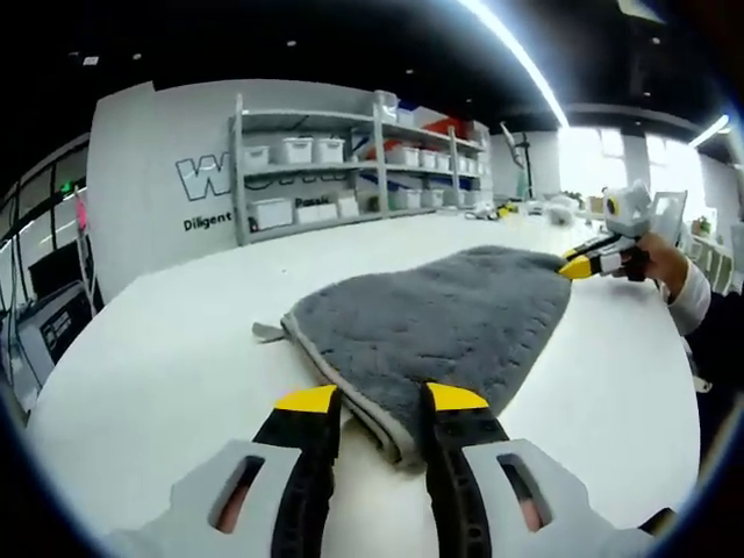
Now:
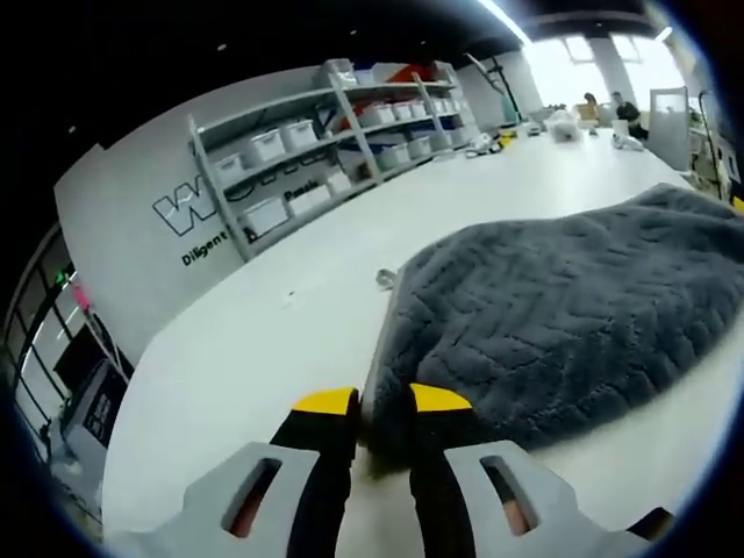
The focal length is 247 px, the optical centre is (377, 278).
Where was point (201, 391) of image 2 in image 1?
[193, 314]
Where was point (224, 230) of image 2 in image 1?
[231, 212]
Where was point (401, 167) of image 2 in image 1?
[409, 211]
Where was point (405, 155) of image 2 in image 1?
[416, 200]
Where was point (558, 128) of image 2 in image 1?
[553, 211]
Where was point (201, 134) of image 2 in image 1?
[244, 116]
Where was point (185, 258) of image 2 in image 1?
[187, 223]
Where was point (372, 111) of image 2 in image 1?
[401, 150]
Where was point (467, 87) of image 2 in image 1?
[495, 155]
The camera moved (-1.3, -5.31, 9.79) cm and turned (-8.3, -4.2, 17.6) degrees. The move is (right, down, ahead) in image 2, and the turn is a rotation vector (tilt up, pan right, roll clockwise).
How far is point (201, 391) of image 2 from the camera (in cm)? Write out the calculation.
Match in image 1: (193, 314)
Lens distortion: too large to triangulate
Depth by eye ≈ 23.0 cm
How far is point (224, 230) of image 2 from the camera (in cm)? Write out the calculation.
Match in image 1: (231, 212)
Lens distortion: too large to triangulate
Depth by eye ≈ 221.5 cm
